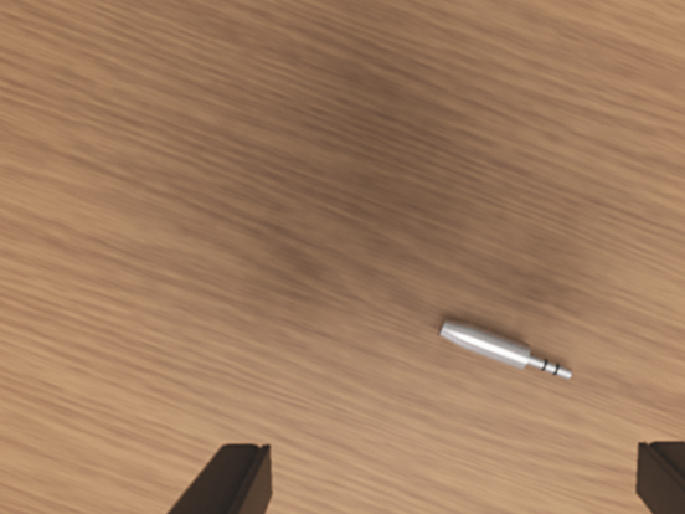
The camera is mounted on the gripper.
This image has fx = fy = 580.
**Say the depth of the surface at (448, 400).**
about 0.166 m

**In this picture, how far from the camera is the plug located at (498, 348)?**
about 0.155 m

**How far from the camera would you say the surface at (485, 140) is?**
about 0.158 m

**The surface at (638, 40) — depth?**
about 0.152 m

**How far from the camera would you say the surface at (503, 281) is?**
about 0.161 m

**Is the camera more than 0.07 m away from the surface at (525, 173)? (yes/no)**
yes

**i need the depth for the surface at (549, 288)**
about 0.160 m

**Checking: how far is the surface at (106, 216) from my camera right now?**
about 0.170 m

